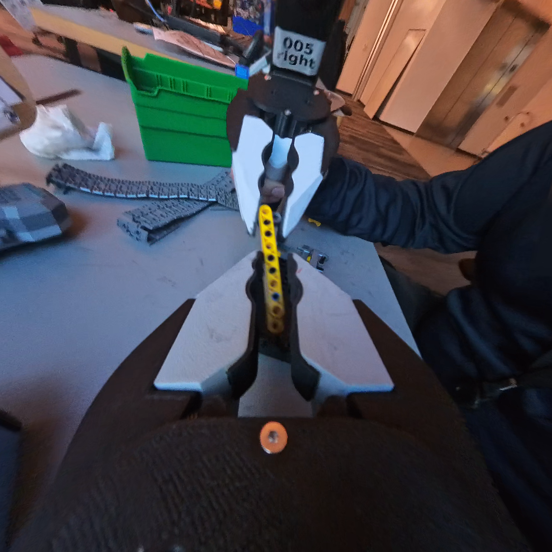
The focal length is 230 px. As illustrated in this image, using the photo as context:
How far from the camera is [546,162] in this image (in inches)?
10.41

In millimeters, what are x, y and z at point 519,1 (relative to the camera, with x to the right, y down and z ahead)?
(3826, -4315, 3645)

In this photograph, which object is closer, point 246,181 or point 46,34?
point 246,181

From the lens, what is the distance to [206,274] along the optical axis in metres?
0.247

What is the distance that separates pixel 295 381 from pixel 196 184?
1.176ft

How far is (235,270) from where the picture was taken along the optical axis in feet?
0.367

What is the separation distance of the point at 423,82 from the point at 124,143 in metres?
6.103

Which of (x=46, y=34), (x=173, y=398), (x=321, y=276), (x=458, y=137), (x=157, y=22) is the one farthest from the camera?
(x=458, y=137)

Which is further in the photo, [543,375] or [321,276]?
[543,375]

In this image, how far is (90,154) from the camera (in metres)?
0.326

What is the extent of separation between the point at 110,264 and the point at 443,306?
1.480 ft

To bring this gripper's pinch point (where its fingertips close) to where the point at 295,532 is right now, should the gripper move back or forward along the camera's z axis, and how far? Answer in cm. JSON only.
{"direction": "back", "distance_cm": 11.4}

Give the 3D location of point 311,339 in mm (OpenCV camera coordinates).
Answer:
(12, 21, 77)

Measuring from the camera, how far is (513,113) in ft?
13.964

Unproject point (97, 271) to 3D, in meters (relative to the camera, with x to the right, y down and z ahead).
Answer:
(-0.165, -0.004, 0.214)

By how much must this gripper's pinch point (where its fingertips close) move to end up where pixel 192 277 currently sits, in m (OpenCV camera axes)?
(-0.086, 0.017, 0.087)

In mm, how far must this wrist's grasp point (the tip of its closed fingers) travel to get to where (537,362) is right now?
275

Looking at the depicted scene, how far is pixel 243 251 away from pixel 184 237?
0.071m

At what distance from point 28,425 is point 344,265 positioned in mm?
322

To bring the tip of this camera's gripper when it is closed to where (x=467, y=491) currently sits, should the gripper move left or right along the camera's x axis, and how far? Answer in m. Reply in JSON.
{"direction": "right", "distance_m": 0.038}

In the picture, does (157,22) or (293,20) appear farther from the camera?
(157,22)

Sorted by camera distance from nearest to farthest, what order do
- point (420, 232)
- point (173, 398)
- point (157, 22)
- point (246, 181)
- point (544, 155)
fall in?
1. point (173, 398)
2. point (246, 181)
3. point (544, 155)
4. point (420, 232)
5. point (157, 22)

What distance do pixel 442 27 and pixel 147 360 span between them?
6.378m

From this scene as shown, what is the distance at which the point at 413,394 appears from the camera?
6.2 centimetres

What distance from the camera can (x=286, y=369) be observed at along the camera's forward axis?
0.201 m

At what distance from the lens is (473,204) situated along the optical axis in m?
0.325

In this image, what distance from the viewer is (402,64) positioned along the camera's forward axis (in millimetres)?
4447
